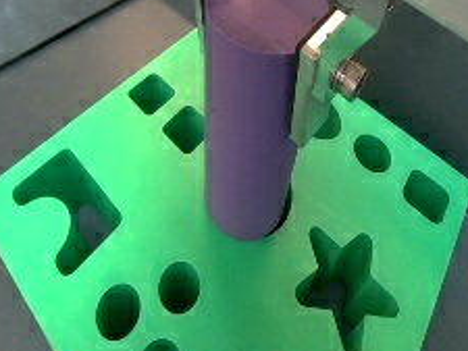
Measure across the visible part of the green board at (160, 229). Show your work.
True size ≈ 25.3 cm
Edge pixels: (3, 177), (429, 318)
Size in pixels = √((429 − 3)² + (318 − 177)²) = 449 px
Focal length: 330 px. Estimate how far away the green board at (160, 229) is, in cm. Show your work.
Depth = focal length × true size ÷ size in pixels = 330 × 25.3 ÷ 449 = 18.6 cm
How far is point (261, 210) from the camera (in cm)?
16.4
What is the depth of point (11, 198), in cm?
18.9
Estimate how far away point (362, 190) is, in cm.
21.2
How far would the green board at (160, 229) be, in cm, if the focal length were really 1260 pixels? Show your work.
Depth = focal length × true size ÷ size in pixels = 1260 × 25.3 ÷ 449 = 71.0 cm
